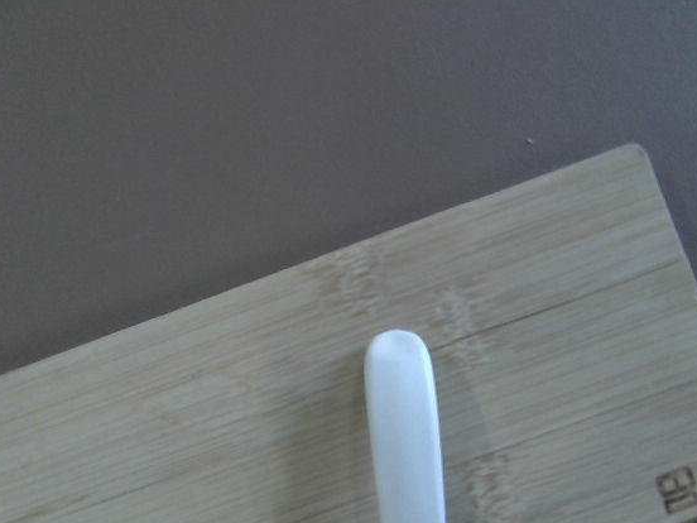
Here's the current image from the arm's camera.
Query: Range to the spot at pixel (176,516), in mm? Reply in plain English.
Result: Estimated at 155 millimeters.
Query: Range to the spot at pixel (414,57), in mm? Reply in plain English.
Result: Estimated at 175 millimeters.
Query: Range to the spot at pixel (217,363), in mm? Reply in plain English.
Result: Estimated at 157 millimeters.
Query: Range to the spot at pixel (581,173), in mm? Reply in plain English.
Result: Estimated at 156 millimeters.
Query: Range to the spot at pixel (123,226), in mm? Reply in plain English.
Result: Estimated at 177 millimeters.
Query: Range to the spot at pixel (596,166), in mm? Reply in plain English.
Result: Estimated at 156 millimeters.
